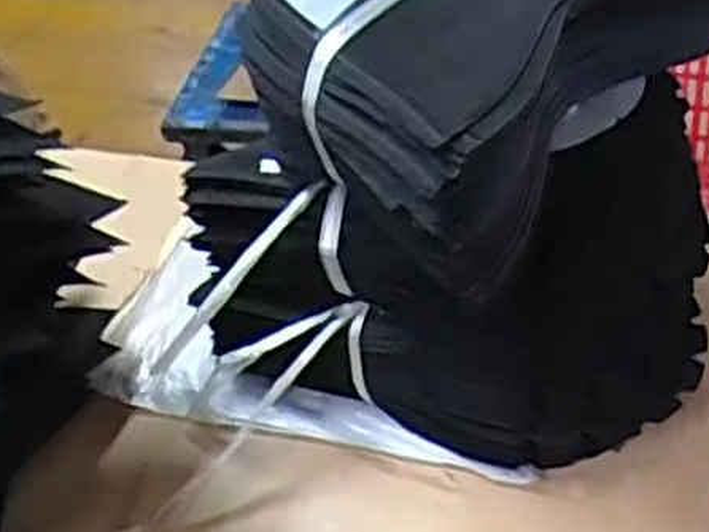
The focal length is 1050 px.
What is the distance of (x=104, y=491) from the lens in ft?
1.935

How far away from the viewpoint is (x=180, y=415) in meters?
0.612

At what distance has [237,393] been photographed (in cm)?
61.3

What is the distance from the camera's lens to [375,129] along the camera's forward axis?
0.415 metres

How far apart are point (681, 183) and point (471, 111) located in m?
0.153

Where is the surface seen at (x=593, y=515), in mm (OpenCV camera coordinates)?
(121, 127, 522)

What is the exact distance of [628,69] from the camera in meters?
0.501

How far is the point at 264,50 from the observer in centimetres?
48.7

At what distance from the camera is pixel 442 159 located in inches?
14.95

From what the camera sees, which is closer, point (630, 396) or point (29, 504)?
point (630, 396)

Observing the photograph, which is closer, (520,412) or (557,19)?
(557,19)

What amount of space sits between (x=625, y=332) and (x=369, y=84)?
0.186 m

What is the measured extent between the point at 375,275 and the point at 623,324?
0.407ft

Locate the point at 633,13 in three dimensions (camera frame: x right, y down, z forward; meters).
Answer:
(0.128, -0.116, 0.478)

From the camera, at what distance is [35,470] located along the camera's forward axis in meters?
0.595

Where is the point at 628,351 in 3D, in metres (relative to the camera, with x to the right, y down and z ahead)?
(0.137, 0.043, 0.514)

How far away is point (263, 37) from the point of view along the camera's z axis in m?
0.492

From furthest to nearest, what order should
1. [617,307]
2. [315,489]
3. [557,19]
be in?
[315,489] → [617,307] → [557,19]

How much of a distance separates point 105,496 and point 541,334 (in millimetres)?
258

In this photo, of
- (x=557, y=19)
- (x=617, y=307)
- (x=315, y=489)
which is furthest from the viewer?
(x=315, y=489)

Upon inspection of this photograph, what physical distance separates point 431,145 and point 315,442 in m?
0.255

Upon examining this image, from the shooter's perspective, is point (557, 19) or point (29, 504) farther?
point (29, 504)

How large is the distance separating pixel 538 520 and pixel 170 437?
21.5cm
